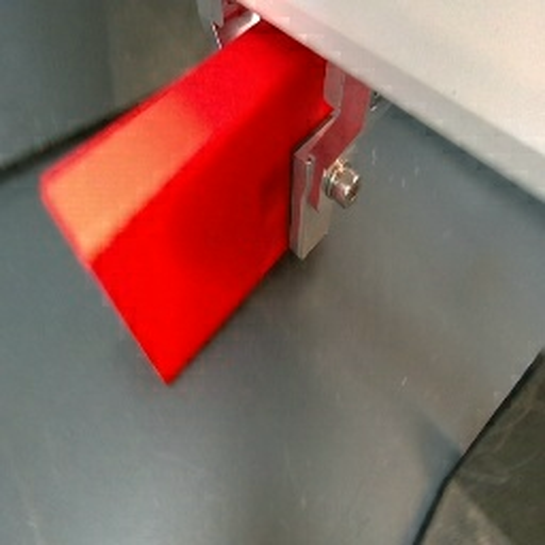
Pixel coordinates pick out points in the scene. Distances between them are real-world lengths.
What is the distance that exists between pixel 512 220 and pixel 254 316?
5.72 inches

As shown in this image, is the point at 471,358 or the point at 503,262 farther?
the point at 503,262

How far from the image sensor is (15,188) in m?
0.166

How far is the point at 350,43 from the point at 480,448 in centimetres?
9.7

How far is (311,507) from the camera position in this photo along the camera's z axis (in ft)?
0.349

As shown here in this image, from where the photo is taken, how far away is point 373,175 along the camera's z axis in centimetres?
18.6

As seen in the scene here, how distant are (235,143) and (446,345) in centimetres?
10.7

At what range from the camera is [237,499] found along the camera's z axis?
10.6 centimetres

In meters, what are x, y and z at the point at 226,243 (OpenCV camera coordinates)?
(-0.013, -0.007, 0.110)

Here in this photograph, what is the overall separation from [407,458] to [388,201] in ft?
0.330

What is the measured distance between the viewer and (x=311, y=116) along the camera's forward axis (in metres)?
0.114

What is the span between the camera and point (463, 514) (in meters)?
0.101

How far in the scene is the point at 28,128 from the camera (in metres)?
0.167

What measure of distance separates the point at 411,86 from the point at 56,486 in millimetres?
131

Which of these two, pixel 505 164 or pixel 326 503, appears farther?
pixel 326 503

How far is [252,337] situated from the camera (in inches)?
5.29

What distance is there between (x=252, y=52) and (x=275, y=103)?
0.047ft

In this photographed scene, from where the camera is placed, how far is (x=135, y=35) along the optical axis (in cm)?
19.1

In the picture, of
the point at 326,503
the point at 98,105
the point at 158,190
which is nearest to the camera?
the point at 158,190

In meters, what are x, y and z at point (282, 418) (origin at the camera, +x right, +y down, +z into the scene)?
(0.006, 0.039, 0.119)

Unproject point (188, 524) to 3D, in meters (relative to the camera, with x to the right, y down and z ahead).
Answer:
(-0.024, 0.059, 0.102)

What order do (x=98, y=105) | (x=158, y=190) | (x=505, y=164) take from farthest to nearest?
(x=98, y=105) → (x=158, y=190) → (x=505, y=164)

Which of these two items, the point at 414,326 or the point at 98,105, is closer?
the point at 414,326
